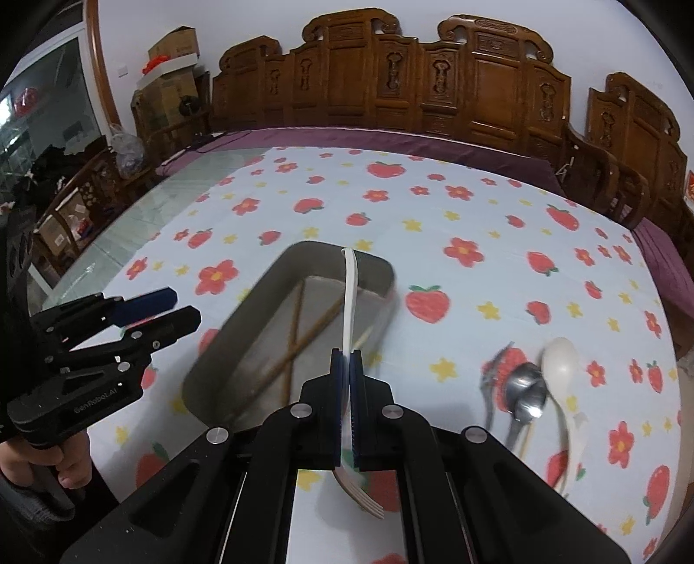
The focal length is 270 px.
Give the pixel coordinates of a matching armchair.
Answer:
(625, 147)

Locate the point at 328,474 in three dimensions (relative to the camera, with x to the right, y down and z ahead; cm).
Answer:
(-1.4, 14.9, 18.2)

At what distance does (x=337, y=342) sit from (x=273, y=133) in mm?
1376

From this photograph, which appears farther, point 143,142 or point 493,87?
point 143,142

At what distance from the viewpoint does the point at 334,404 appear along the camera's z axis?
0.09 meters

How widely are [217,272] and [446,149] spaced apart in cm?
94.2

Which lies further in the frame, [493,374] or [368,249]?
[368,249]

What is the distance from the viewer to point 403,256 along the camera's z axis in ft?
1.11

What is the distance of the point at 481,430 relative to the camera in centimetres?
6.6

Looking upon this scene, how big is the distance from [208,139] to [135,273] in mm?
1477

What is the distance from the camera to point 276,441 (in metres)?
0.07

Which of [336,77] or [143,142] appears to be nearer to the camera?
[336,77]

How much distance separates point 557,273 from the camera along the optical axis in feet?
0.97

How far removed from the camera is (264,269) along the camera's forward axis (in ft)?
1.13

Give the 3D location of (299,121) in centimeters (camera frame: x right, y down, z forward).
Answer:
(-25.4, -94.4, 124.5)

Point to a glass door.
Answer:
(44, 108)

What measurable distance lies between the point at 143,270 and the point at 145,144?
1567 millimetres

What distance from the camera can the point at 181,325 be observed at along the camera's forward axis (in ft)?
0.48

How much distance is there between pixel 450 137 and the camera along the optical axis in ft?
3.20

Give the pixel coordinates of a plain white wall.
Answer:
[585, 39]
